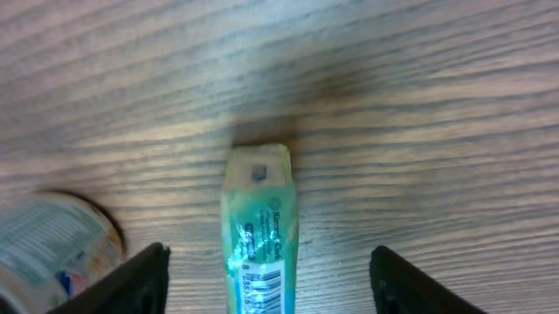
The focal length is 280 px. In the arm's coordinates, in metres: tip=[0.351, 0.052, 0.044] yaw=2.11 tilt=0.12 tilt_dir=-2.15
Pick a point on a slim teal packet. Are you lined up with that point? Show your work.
Slim teal packet: pixel (259, 218)
Where the gripper would land: (276, 259)
Offset right in the image ≈ -0.006 m
Offset up in the image ≈ 0.016 m
Image right, in the arm's axes = (cos(yaw), sin(yaw)) = (cos(2.11), sin(2.11)) = (-0.513, 0.858)
Image up, in the arm's axes = (-sin(yaw), cos(yaw)) = (-0.858, -0.513)
Move = offset right · image right + offset up · image up = -0.006 · (-0.513, 0.858) + 0.016 · (-0.858, -0.513) = (-0.011, -0.013) m
Target = tip + move = (0.351, 0.052) + (-0.011, -0.013) = (0.340, 0.039) m
Length of the move = √((-0.011)² + (-0.013)²) = 0.017 m
Lined up (within 0.02 m)? 0.017 < 0.02, so yes
